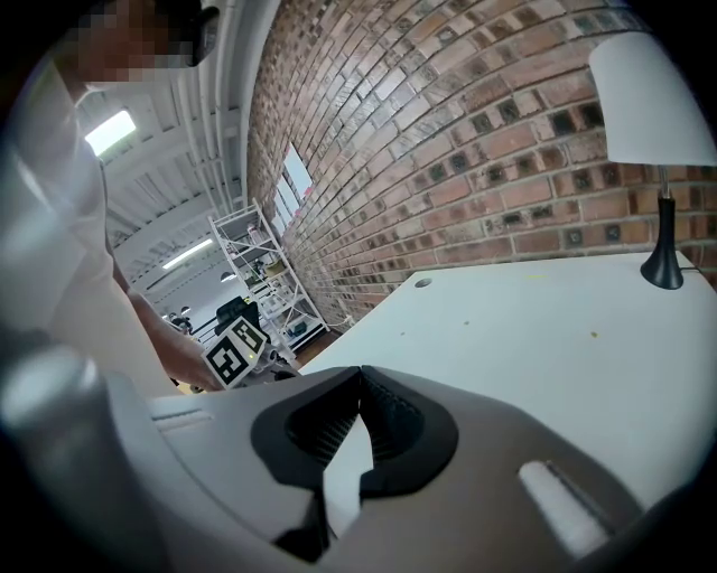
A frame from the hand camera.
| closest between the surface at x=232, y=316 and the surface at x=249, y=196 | The surface at x=232, y=316 |
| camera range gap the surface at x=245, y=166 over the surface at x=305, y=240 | 0.9 ft |
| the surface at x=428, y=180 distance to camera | 1.4 ft |
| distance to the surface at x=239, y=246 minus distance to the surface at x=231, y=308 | 1.0 ft |
